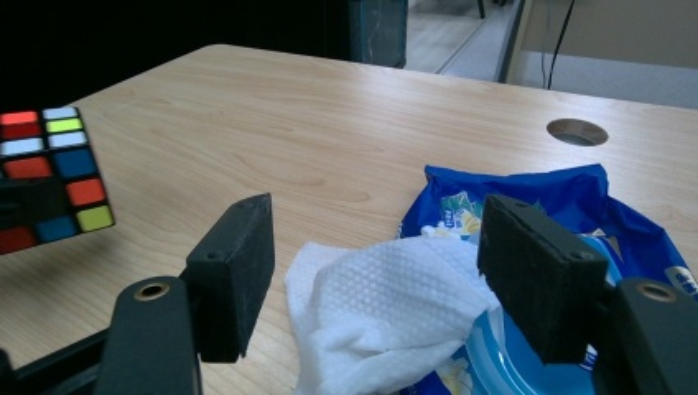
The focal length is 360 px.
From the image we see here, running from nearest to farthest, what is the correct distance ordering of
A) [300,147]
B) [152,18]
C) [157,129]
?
[300,147] → [157,129] → [152,18]

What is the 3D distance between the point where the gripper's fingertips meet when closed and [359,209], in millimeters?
152

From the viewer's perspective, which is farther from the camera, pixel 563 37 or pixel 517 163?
pixel 563 37

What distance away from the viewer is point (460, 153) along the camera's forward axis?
1.020 ft

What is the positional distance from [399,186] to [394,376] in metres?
0.175

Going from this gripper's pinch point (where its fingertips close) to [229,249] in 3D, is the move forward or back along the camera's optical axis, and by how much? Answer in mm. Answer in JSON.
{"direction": "back", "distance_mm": 41}

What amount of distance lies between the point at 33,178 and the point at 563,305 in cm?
22.9

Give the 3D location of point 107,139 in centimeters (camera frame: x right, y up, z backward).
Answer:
(-25.0, 6.1, -37.0)

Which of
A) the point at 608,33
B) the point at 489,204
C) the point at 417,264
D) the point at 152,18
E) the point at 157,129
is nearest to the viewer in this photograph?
the point at 489,204

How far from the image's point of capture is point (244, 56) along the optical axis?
0.536 m

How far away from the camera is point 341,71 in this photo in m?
0.470

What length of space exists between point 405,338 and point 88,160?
0.186 metres

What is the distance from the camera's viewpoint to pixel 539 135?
0.326 meters

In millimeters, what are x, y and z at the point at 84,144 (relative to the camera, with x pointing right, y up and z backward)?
(-141, 29, -190)

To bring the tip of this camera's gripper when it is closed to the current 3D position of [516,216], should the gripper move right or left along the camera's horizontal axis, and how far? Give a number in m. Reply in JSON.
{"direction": "right", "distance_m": 0.031}

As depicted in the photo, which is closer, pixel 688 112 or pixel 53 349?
pixel 53 349

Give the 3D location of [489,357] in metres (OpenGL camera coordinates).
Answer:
(0.056, -0.063, -0.140)

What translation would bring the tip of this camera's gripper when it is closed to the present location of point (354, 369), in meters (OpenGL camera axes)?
(-0.006, -0.055, -0.014)

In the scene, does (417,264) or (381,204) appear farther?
(381,204)

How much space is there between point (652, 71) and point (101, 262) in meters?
1.598

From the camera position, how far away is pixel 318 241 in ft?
0.801

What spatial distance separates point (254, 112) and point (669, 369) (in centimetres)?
39.4

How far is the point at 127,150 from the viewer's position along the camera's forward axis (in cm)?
35.1

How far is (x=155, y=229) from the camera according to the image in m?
0.263

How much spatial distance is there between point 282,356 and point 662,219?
260mm

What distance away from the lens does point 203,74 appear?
1.612 feet

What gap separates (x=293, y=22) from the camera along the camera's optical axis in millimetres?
1306
